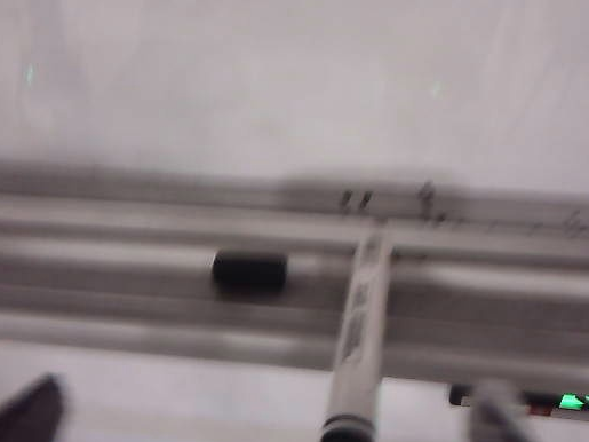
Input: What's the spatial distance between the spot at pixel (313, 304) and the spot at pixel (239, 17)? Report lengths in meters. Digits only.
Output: 0.123
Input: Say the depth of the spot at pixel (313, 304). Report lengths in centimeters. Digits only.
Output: 22.8
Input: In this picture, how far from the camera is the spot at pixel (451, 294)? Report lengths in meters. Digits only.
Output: 0.230
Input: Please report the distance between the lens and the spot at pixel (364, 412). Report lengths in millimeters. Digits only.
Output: 151
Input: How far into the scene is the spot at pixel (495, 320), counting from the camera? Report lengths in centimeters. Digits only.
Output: 21.6
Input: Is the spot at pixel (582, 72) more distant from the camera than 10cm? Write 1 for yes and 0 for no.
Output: 1
